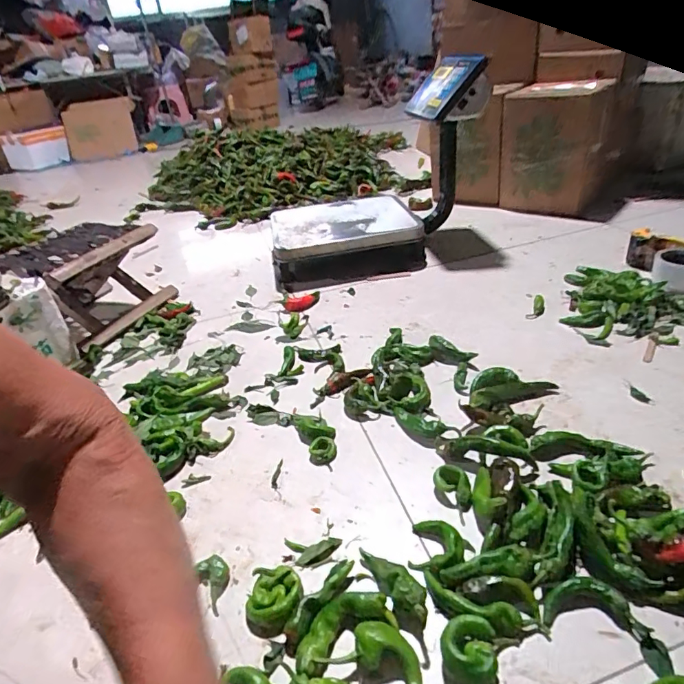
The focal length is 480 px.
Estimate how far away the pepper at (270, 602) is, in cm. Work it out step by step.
Edges: (274, 568), (274, 637)
Actual size ≈ 6.7 cm
Size in pixels = 637 − 568 = 69 px
Distance from the camera = focal length × actual size ÷ size in pixels = 480 × 6.7 ÷ 69 = 46.6 cm
